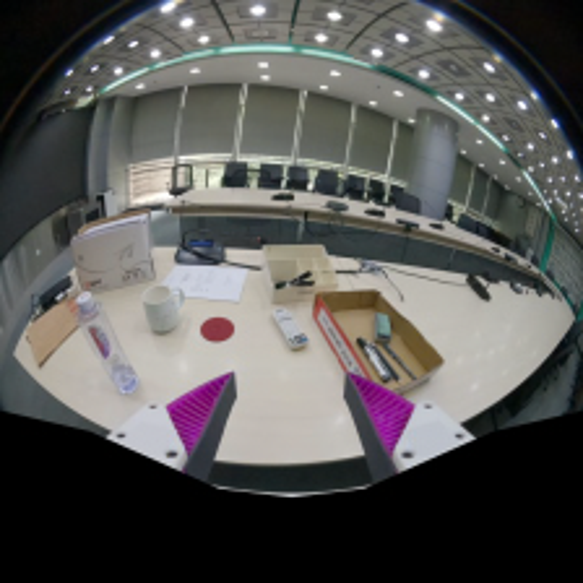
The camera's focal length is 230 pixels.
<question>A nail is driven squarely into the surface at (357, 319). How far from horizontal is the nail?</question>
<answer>About 89°.</answer>
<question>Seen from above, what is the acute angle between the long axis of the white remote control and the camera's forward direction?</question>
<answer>About 28°.</answer>
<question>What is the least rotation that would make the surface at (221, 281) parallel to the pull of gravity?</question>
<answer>About 89°.</answer>
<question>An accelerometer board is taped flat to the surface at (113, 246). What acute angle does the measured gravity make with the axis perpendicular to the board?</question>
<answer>About 90°.</answer>
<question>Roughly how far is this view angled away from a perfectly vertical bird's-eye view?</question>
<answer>About 57°.</answer>
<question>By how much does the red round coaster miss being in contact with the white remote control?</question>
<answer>About 11 centimetres.</answer>
